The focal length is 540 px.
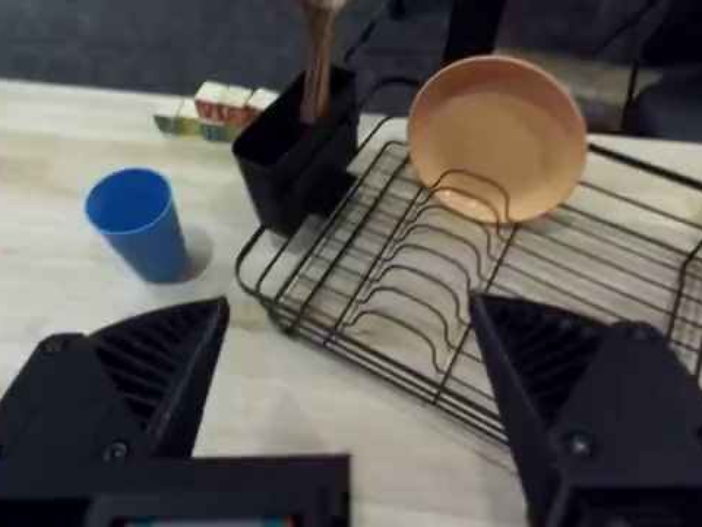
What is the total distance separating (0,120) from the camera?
0.671 metres

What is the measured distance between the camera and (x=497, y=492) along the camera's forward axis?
441 millimetres

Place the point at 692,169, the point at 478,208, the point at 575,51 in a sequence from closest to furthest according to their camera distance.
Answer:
the point at 478,208
the point at 692,169
the point at 575,51

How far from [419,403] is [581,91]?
174.3cm

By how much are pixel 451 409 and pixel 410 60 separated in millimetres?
1923

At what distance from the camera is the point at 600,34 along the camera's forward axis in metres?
2.070

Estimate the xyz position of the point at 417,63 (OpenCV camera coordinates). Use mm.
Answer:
(265, -800, 2134)

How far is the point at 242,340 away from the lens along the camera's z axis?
51.0cm

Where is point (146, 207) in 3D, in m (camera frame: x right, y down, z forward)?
(-0.203, -0.056, 0.527)

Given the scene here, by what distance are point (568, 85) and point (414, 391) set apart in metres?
1.742

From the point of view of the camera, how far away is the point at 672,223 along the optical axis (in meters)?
0.595

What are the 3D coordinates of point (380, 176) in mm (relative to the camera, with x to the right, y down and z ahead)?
(35, -102, 623)

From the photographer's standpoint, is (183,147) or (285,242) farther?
(183,147)

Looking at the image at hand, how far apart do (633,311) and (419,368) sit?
0.743 feet

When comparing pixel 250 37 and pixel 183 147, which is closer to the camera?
pixel 183 147

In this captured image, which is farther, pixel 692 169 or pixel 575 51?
pixel 575 51

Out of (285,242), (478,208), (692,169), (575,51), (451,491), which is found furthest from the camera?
(575,51)

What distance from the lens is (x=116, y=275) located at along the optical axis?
0.547 metres

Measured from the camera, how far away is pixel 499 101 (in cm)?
52.1

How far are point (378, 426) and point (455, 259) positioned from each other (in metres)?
0.193

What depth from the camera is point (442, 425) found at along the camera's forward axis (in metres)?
0.470

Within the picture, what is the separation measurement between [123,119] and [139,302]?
0.277m

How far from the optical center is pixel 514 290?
54.4cm
